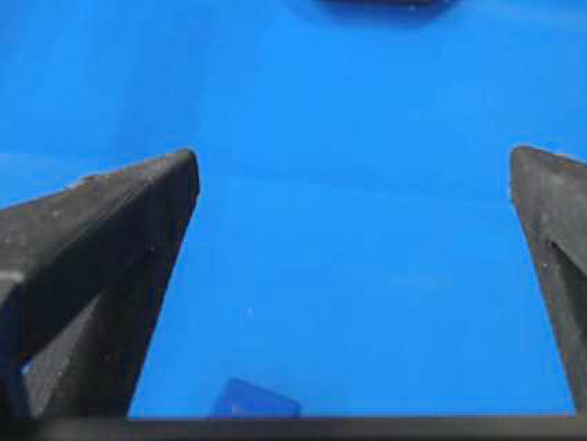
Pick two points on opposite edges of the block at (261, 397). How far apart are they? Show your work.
True size: about 3.6 cm
Edge pixels: (217, 398), (289, 397)
Apparent size = sqrt((289 - 217)^2 + (398 - 397)^2) = 72 px
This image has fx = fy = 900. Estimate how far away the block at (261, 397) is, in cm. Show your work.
Distance = focal length * true size / apparent size = 900 * 3.6 / 72 = 45.0 cm
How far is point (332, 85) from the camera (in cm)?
64.1
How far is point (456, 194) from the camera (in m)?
0.583
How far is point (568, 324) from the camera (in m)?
0.135
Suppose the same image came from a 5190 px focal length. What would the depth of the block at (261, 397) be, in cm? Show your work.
Distance = focal length * true size / apparent size = 5190 * 3.6 / 72 = 259.5 cm
